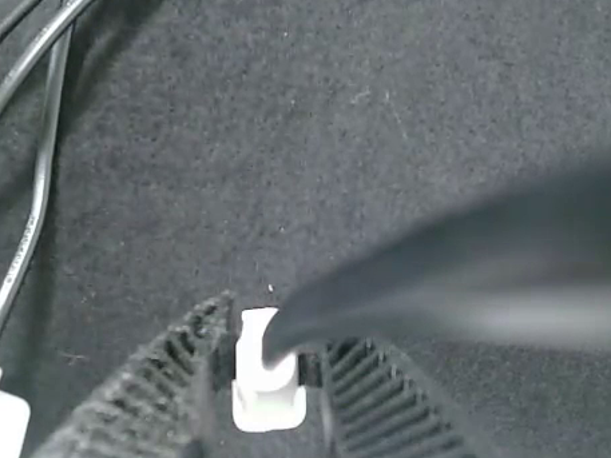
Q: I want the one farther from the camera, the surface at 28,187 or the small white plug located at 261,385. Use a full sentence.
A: Of the surface at 28,187 and the small white plug located at 261,385, the one farther from the camera is the surface at 28,187.
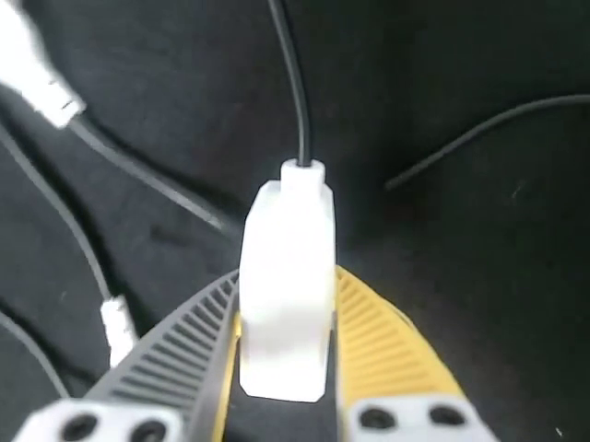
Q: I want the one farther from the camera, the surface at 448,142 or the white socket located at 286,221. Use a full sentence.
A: Of the surface at 448,142 and the white socket located at 286,221, the one farther from the camera is the surface at 448,142.
